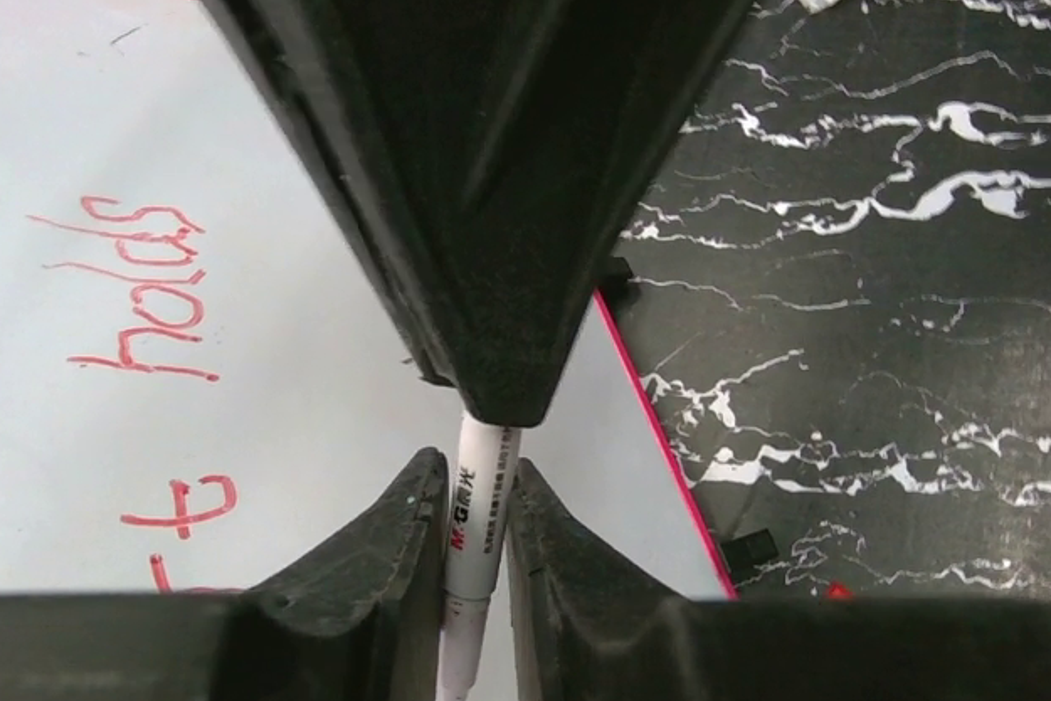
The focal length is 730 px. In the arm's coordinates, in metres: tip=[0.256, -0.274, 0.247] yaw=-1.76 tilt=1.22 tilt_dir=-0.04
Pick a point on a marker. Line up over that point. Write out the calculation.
Marker: pixel (473, 545)
Spot straight below the gripper: (659, 555)
Gap right in the image ≈ 0.007 m, ignoring height (the point only appears left of the landing spot because of the viewpoint)
Gap up in the image ≈ -0.017 m
Image right, in the arm's axes = (cos(yaw), sin(yaw)) = (cos(-1.76), sin(-1.76)) = (-0.188, -0.982)
Image up, in the arm's axes = (-sin(yaw), cos(yaw)) = (0.982, -0.188)
Move = gap right × image right + gap up × image up = 0.007 × (-0.188, -0.982) + (-0.017) × (0.982, -0.188) = (-0.018, -0.004) m
New position = tip + move = (0.256, -0.274) + (-0.018, -0.004) = (0.238, -0.278) m
Distance to move = √((-0.018)² + (-0.004)²) = 0.018 m
Lined up before moving (within 0.02 m)? 0.018 < 0.02, so yes
